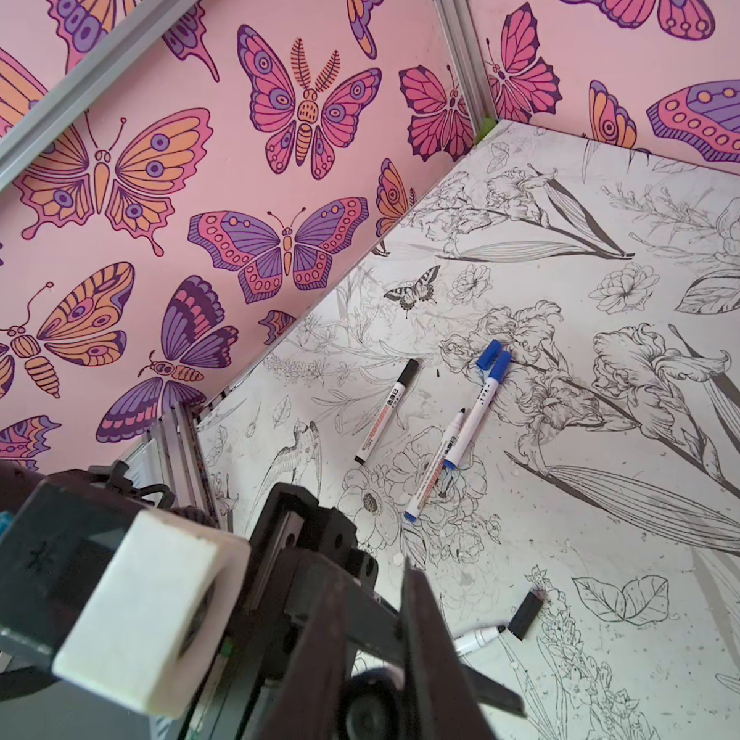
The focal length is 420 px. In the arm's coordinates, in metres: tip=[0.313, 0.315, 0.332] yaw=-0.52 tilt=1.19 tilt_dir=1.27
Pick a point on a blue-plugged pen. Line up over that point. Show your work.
Blue-plugged pen: pixel (499, 368)
Going straight down, the gripper lands at: (564, 676)
Gap right in the image ≈ 0.007 m (as if seen from straight overhead; perspective puts the point's pixel left of the landing spot)
Gap up in the image ≈ 0.259 m
Image right, in the arm's axes = (cos(yaw), sin(yaw)) = (cos(-0.52), sin(-0.52)) = (0.868, -0.497)
Image up, in the arm's axes = (-sin(yaw), cos(yaw)) = (0.497, 0.868)
Move = gap right × image right + gap up × image up = 0.007 × (0.868, -0.497) + 0.259 × (0.497, 0.868) = (0.135, 0.221) m
Goal = tip + move = (0.313, 0.315) + (0.135, 0.221) = (0.448, 0.536) m
Length of the move = √(0.135² + 0.221²) = 0.259 m
Lined up before the move (within 0.02 m)? 0.259 ≥ 0.02, so no
